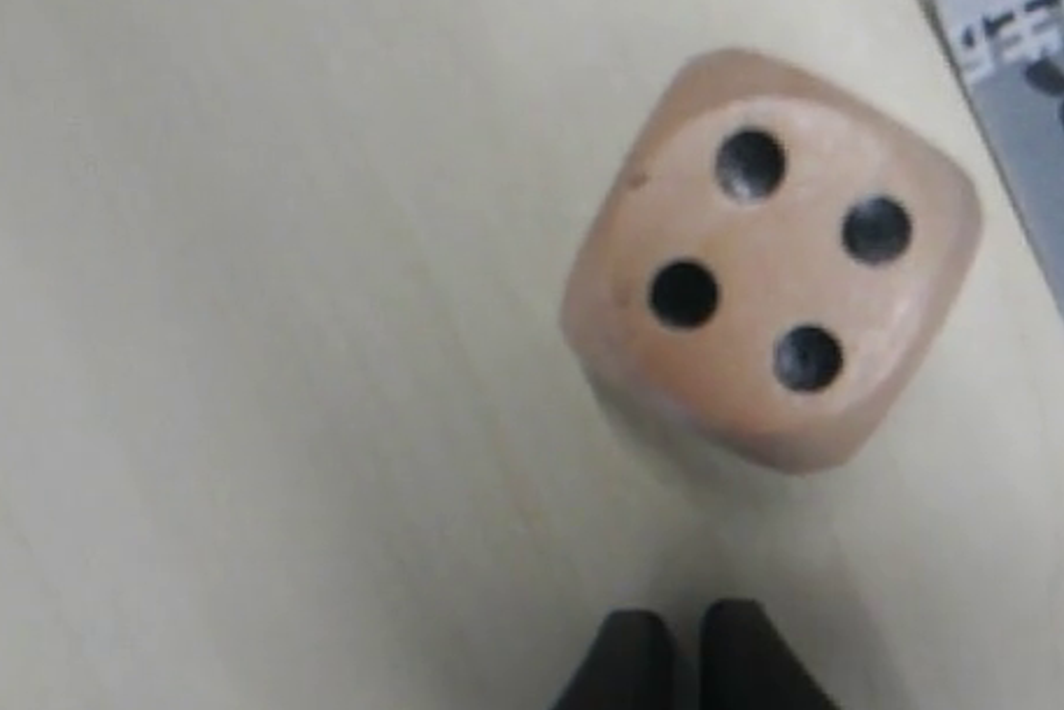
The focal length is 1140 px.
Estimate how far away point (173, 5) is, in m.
0.121
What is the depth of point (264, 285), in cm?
12.5
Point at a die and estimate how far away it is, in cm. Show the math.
Pixel: (771, 261)
Endpoints: (690, 426), (855, 97)
Apparent span = √((855 - 690)² + (426 - 97)²) = 368 px
Physical span ≈ 2.9 cm
Depth = focal length · physical span / apparent span = 1140 · 2.9 / 368 = 9.0 cm
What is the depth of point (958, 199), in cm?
9.4
